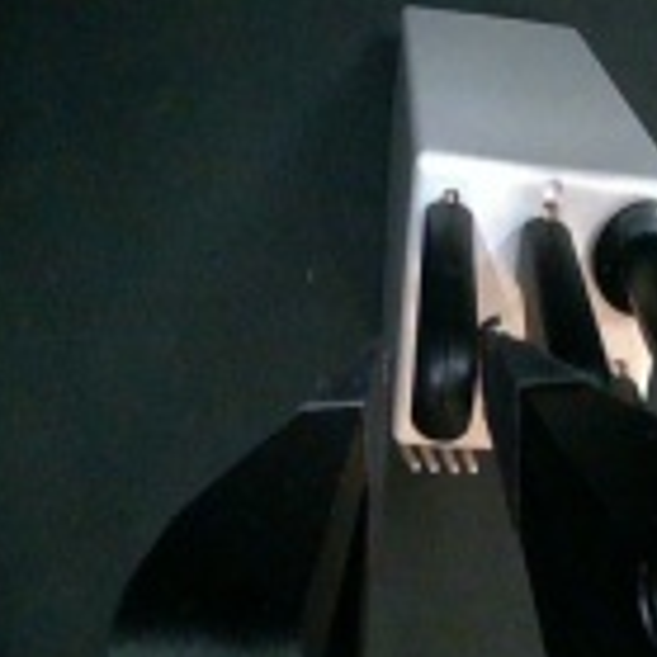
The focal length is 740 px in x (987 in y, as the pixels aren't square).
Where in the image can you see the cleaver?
(531, 172)

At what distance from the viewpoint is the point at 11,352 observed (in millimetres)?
332

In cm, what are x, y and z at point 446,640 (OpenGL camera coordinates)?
(5.0, -9.8, -31.3)

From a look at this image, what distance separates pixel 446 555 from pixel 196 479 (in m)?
0.11

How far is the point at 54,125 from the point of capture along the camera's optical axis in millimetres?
333

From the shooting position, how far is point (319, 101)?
32.4 centimetres

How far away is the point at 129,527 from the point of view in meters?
0.33

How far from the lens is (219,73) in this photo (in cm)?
32.8

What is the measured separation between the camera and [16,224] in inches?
13.11

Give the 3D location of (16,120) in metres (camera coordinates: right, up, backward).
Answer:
(-0.134, 0.068, -0.335)

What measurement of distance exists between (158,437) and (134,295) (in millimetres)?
46

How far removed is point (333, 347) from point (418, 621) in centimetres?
9.3

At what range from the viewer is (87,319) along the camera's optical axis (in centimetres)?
32.9

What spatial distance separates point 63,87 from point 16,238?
0.173 ft

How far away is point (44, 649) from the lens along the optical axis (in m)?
0.33
